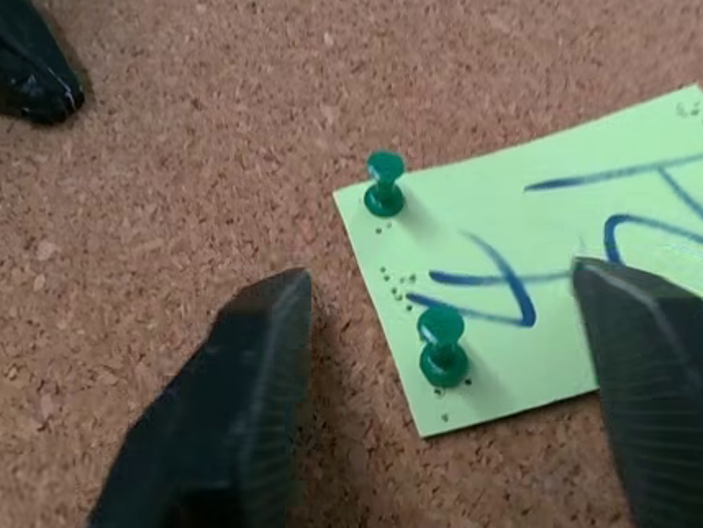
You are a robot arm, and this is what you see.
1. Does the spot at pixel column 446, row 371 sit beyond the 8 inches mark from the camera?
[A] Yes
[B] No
[B] No
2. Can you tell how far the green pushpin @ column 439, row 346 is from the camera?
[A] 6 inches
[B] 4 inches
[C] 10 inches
[B] 4 inches
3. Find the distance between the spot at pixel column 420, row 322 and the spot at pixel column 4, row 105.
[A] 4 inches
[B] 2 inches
[A] 4 inches
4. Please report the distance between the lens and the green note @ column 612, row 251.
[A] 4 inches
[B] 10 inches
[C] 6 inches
[A] 4 inches
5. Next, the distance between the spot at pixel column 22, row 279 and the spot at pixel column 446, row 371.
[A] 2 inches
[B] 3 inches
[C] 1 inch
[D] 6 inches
[B] 3 inches
